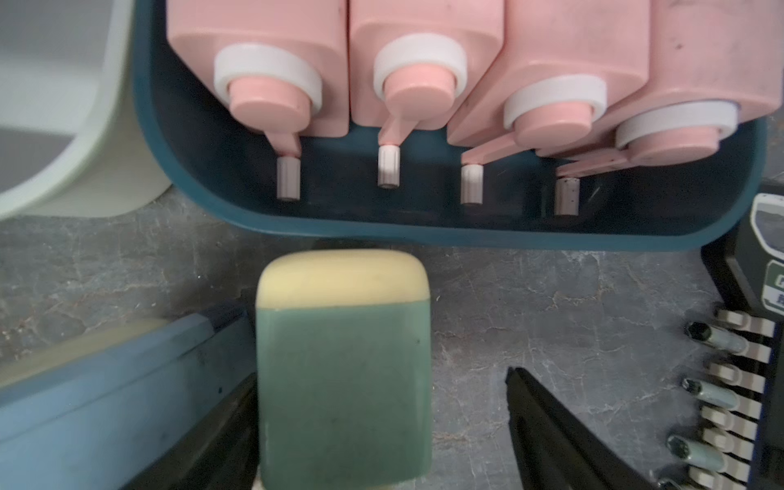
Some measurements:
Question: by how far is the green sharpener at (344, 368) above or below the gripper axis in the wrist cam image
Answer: up by 2.1 centimetres

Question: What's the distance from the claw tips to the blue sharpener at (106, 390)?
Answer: 7.8 centimetres

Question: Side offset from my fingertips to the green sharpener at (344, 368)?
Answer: left by 1.3 centimetres

